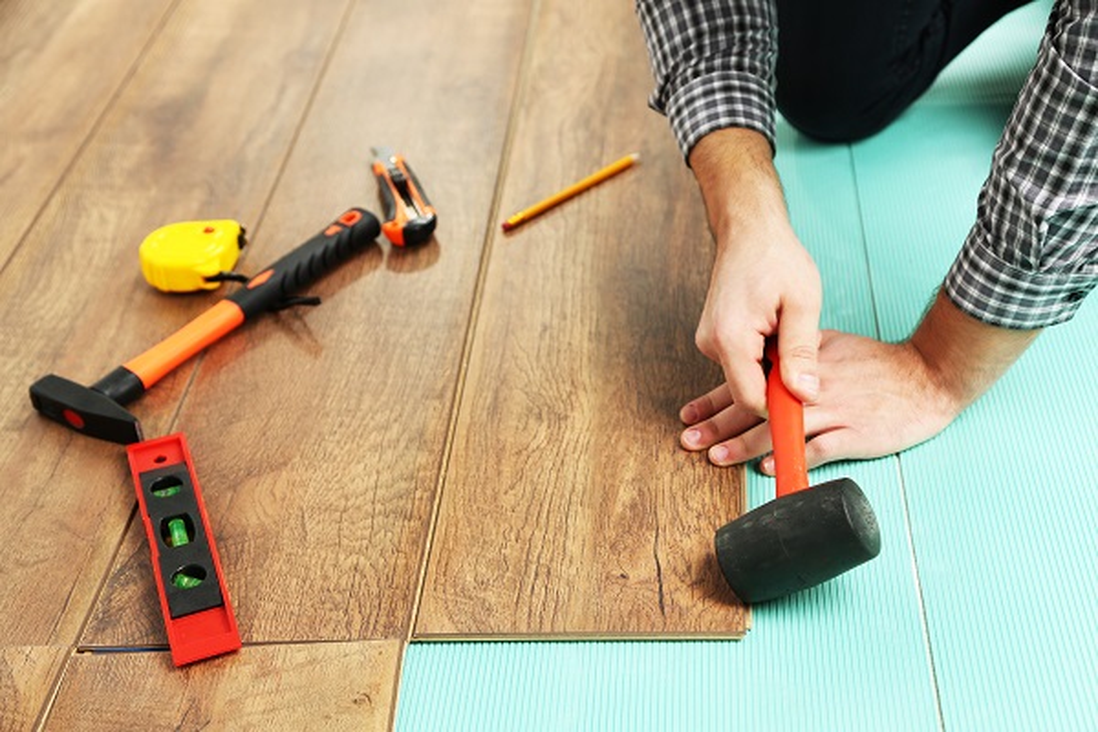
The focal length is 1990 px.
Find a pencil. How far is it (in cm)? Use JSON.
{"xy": [571, 191], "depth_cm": 177.5}
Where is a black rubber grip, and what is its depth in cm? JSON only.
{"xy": [308, 262], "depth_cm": 167.3}
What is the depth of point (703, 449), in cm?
151.8
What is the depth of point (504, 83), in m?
1.95
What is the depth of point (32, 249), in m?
1.75
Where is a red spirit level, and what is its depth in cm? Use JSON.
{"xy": [182, 551], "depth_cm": 142.6}
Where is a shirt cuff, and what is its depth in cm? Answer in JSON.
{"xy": [1012, 290], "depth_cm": 142.8}
